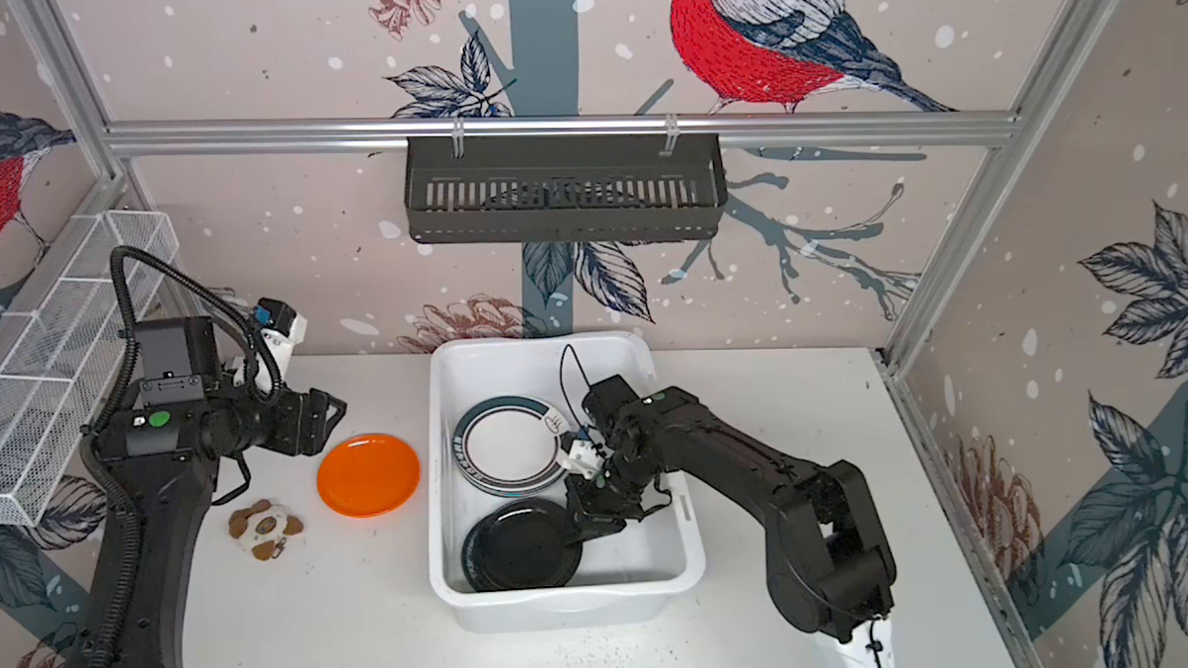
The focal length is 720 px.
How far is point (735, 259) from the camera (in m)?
1.136
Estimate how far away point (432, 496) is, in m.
0.886
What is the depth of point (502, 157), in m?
0.960
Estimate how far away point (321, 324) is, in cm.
123.4
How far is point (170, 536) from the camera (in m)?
0.495
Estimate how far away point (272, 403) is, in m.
0.674
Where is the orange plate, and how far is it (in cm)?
(372, 477), 105.7 cm
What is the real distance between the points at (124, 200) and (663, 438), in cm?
78.9
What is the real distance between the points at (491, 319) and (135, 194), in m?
0.556
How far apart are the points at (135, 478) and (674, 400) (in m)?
0.529
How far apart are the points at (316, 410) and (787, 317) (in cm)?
84.6
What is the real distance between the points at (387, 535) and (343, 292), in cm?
41.9
